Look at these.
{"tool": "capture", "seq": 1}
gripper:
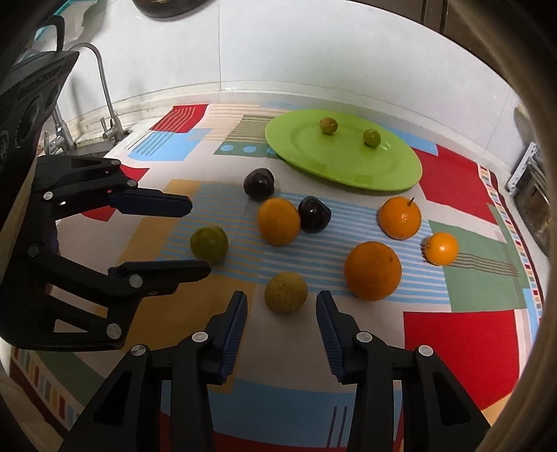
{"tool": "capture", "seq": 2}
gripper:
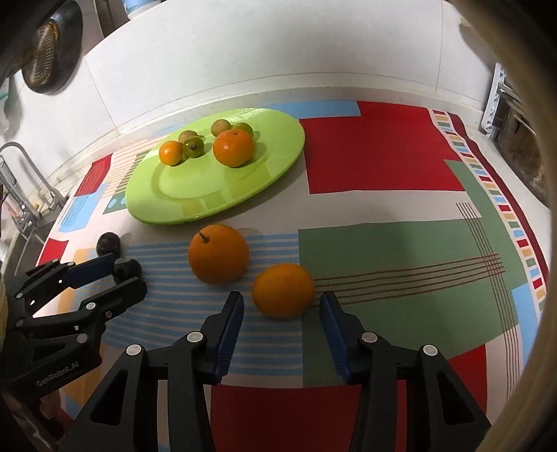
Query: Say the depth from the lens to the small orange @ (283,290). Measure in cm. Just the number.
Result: 10.8
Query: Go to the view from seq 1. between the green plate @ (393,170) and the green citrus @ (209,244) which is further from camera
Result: green plate
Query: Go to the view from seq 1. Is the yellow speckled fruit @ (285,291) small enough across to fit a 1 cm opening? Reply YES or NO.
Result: NO
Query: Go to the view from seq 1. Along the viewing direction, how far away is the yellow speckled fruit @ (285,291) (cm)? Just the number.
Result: 12.2
